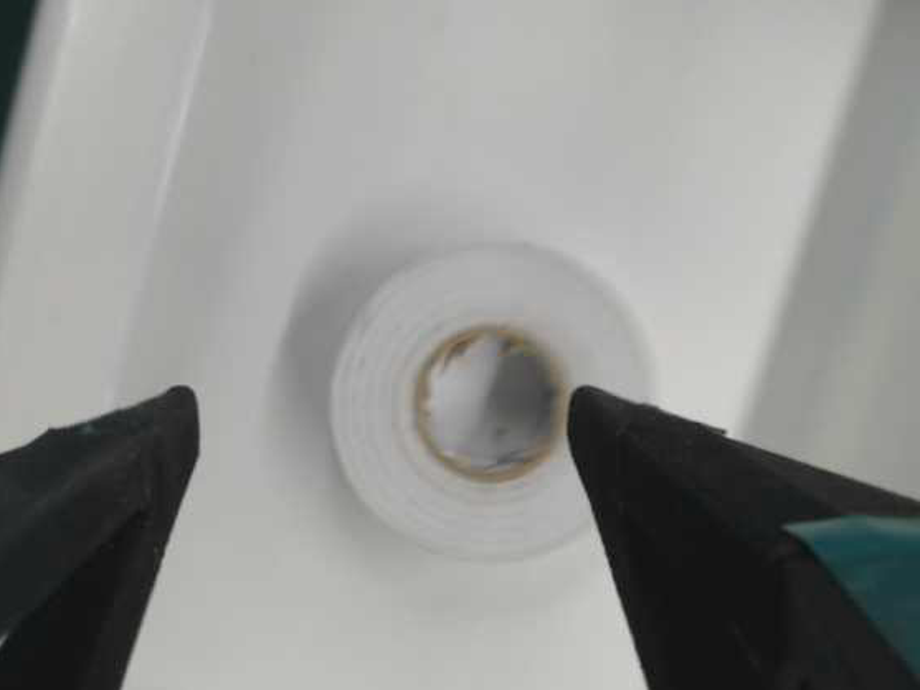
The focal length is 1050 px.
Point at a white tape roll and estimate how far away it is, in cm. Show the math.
Location: (466, 354)
Endpoints: (417, 540), (548, 253)
Apparent size = √((548 - 417)² + (540 - 253)²) = 315 px
True size ≈ 7.5 cm
Depth = focal length · true size / apparent size = 1050 · 7.5 / 315 = 25.0 cm
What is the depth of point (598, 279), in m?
0.243
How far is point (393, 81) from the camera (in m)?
0.263
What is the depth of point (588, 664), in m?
0.273
